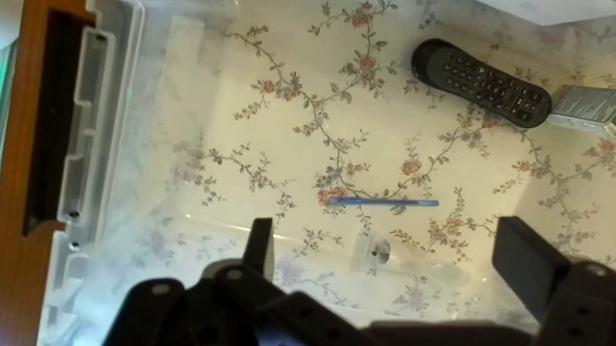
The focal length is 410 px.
1. By how much does the camera's distance to the surface at (x=317, y=297) exceed its distance to the dark remote at pixel (x=480, y=83) in centimeters? If something is missing from the image, reply unknown.
9.1
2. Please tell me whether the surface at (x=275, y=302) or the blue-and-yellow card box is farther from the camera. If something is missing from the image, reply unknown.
unknown
3. If I'm looking through this camera, how far away is the small box in centimeters? If something is missing from the image, reply unknown.
45.0
4. Give the pixel coordinates of the blue pen. If something is missing from the image, reply unknown.
(x=383, y=201)
5. Need depth of the surface at (x=30, y=106) from the camera. I need it in centimeters.
36.8
6. What depth does the camera see the surface at (x=333, y=116) at in centimeters?
51.0
